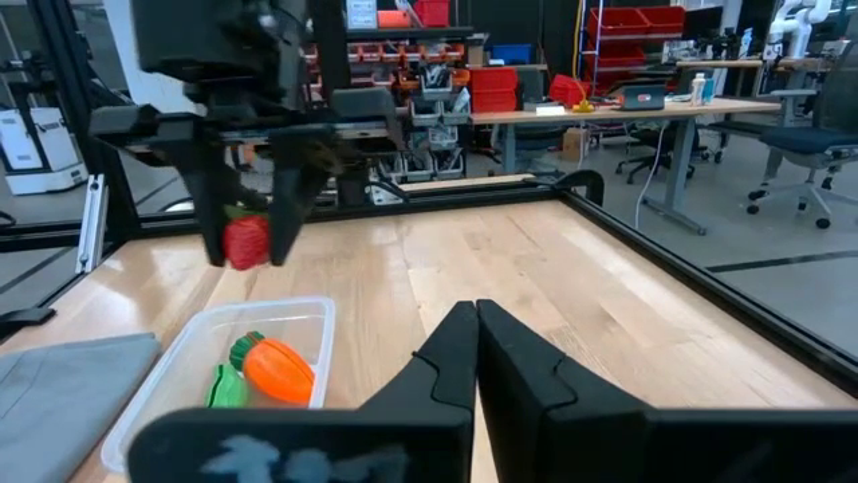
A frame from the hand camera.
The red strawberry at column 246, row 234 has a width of 2.8 cm.
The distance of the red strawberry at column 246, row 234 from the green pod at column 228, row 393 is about 13.8 cm.
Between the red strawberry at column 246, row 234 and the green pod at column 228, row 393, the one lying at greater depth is the green pod.
